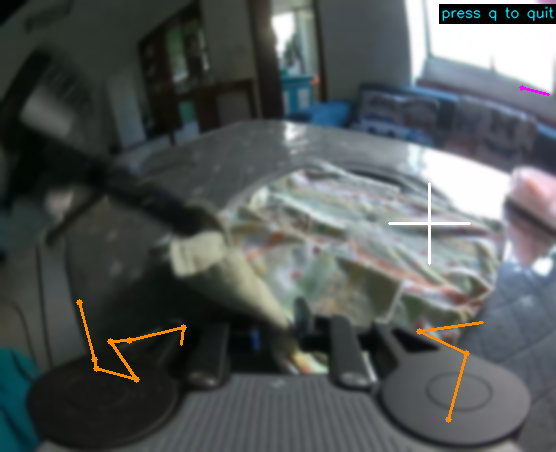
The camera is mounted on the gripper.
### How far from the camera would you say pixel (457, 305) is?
17.7 centimetres

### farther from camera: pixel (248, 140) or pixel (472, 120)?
Pixel (472, 120)

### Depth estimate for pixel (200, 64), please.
289.4 centimetres

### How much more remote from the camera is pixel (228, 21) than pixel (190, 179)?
167.4 centimetres

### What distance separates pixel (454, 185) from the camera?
35.2 centimetres

